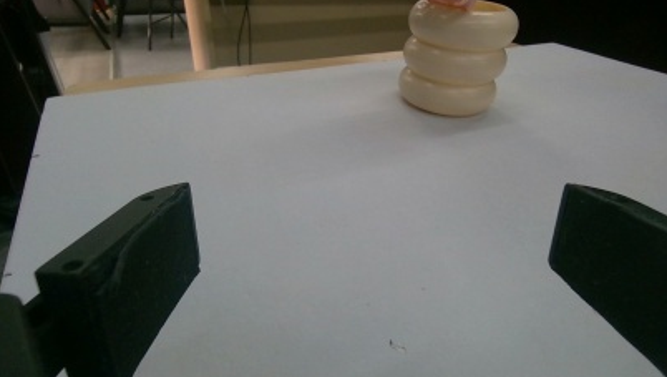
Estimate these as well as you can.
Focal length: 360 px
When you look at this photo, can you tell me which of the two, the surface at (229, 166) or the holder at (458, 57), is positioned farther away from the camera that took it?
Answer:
holder at (458, 57)
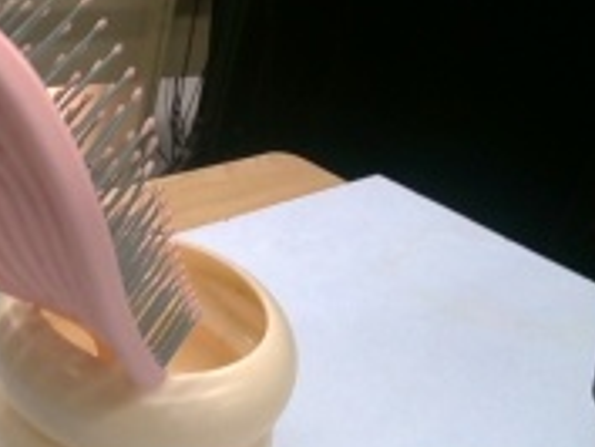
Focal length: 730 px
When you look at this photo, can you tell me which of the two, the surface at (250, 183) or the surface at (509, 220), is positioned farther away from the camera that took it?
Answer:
surface at (509, 220)
